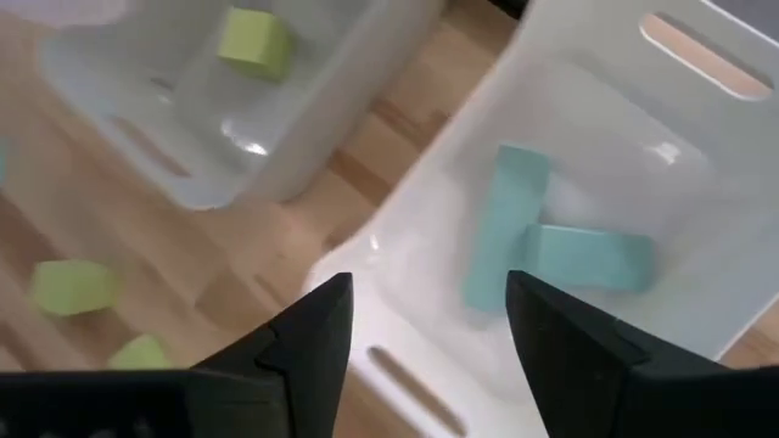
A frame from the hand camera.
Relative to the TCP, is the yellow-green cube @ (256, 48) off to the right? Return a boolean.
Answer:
false
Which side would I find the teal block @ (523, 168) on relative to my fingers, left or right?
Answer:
right
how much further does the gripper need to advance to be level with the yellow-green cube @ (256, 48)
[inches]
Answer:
Something like 6.3 inches.
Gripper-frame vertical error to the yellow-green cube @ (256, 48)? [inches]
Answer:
It's 2.7 inches up.
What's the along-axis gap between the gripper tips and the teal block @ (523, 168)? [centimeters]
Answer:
The teal block @ (523, 168) is 12.0 centimeters ahead.
